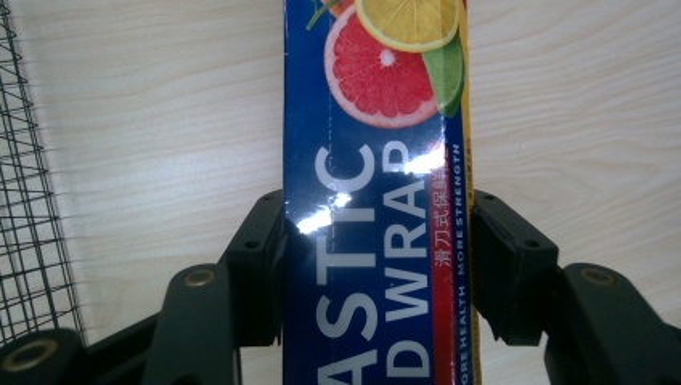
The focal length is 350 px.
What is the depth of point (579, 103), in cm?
25.0
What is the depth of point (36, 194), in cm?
19.7
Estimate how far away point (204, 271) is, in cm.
6.9
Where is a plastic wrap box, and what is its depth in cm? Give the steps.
Location: (378, 199)
Edge pixels: (285, 194), (471, 190)
Size in the image = √((471 − 285)² + (194 − 190)²) = 186 px
Real size ≈ 4.6 cm
Distance = focal length × real size ÷ size in the image = 350 × 4.6 ÷ 186 = 8.7 cm
